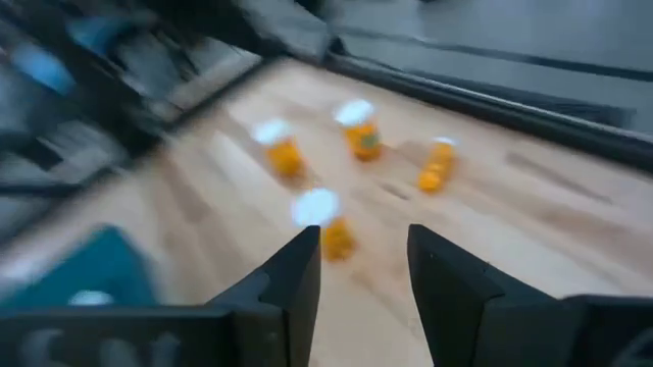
Tool tip moves 28 inches along its heading. Still short of the vial @ (354, 116) afterwards? Return a boolean. Answer: False
how far do the fingers have to go forward to get to the white cap @ (316, 207)
Report lengths in inches. Answer: 7.5 inches along the approach axis.
gripper has to go left to reach the white cap @ (316, 207)? Return a boolean. Answer: True
Can you confirm the jaws are lined up with the vial @ (354, 116) to within 0.3 inches? Return a boolean. Answer: False
